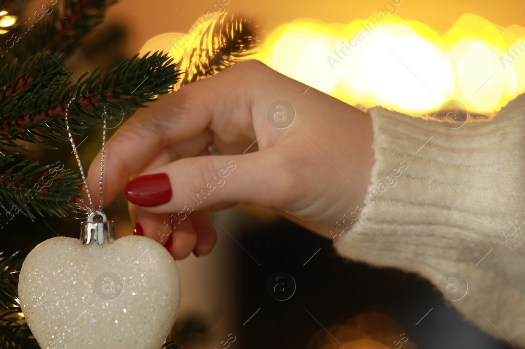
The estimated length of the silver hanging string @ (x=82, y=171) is 0.05 metres.
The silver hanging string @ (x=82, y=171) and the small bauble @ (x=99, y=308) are 0.05 metres apart.
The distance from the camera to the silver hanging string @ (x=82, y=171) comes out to 0.21 metres.
